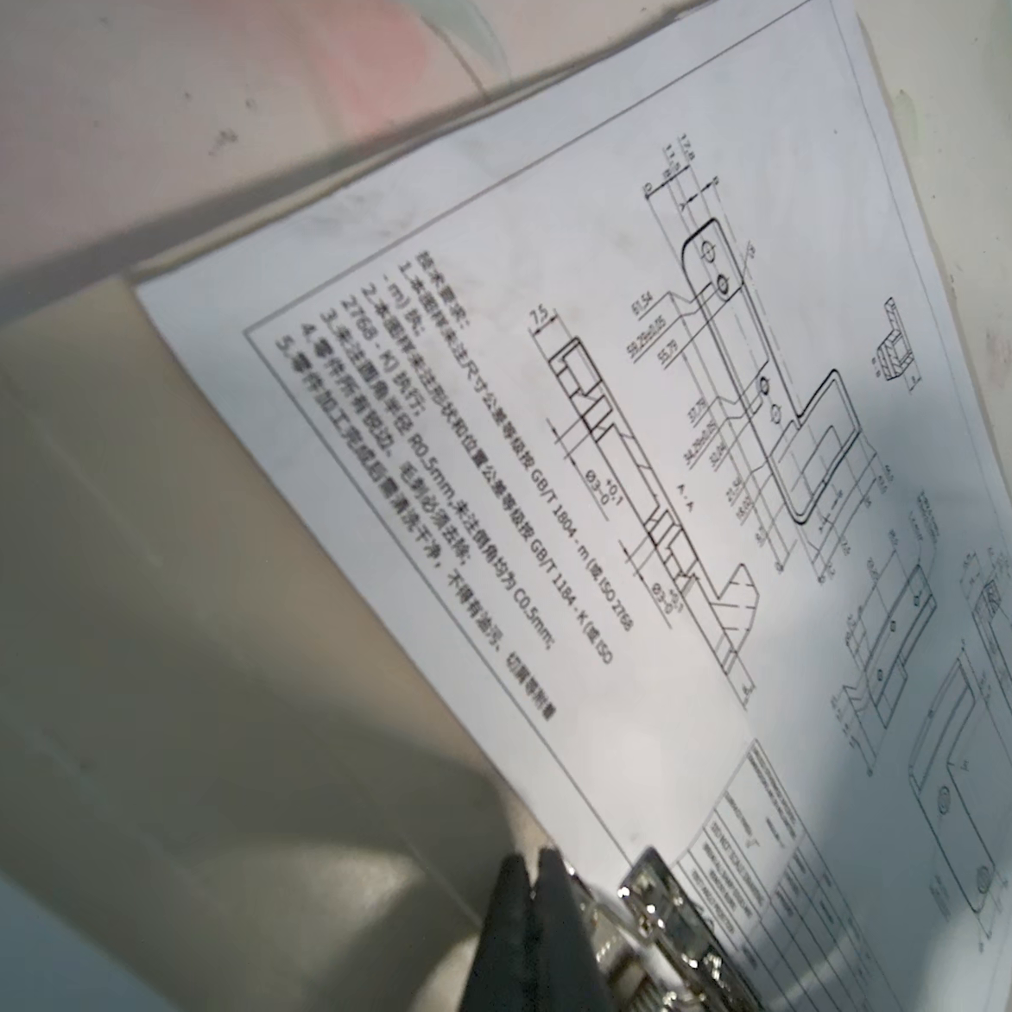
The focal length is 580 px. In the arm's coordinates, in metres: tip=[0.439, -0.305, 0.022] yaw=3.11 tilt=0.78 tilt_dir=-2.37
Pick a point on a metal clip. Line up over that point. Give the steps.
Metal clip: at (654, 935)
Where the gripper would land: (507, 861)
Error right in the image ≈ 0.034 m
Error up in the image ≈ -0.022 m
Image right, in the arm's axes = (cos(yaw), sin(yaw)) = (cos(3.11), sin(3.11)) = (-1.000, 0.032)
Image up, in the arm's axes = (-sin(yaw), cos(yaw)) = (-0.032, -1.000)
Move = error right × image right + error up × image up = 0.034 × (-1.000, 0.032) + (-0.022) × (-0.032, -1.000) = (-0.033, 0.023) m
Goal = tip + move = (0.439, -0.305) + (-0.033, 0.023) = (0.406, -0.282) m
Length of the move = √((-0.033)² + 0.023²) = 0.040 m
Already lined up (within 0.02 m)? 0.040 ≥ 0.02, so no
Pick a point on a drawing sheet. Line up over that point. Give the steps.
Drawing sheet: at (663, 443)
Where the gripper would land: (507, 861)
Error right in the image ≈ 0.039 m
Error up in the image ≈ 0.070 m
Image right, in the arm's axes = (cos(yaw), sin(yaw)) = (cos(3.11), sin(3.11)) = (-1.000, 0.032)
Image up, in the arm's axes = (-sin(yaw), cos(yaw)) = (-0.032, -1.000)
Move = error right × image right + error up × image up = 0.039 × (-1.000, 0.032) + 0.070 × (-0.032, -1.000) = (-0.041, -0.069) m
Goal = tip + move = (0.439, -0.305) + (-0.041, -0.069) = (0.398, -0.374) m
Length of the move = √((-0.041)² + (-0.069)²) = 0.080 m
Already lined up (within 0.02 m)? 0.080 ≥ 0.02, so no
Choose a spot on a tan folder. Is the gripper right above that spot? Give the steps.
Tan folder: at (125, 604)
Where the gripper would land: (507, 861)
Error right in the image ≈ -0.054 m
Error up in the image ≈ 0.041 m
Image right, in the arm's axes = (cos(yaw), sin(yaw)) = (cos(3.11), sin(3.11)) = (-1.000, 0.032)
Image up, in the arm's axes = (-sin(yaw), cos(yaw)) = (-0.032, -1.000)
Move = error right × image right + error up × image up = -0.054 × (-1.000, 0.032) + 0.041 × (-0.032, -1.000) = (0.053, -0.043) m
Goal = tip + move = (0.439, -0.305) + (0.053, -0.043) = (0.492, -0.348) m
Length of the move = √(0.053² + (-0.043)²) = 0.068 m
Lined up (within 0.02 m)? 0.068 ≥ 0.02, so no
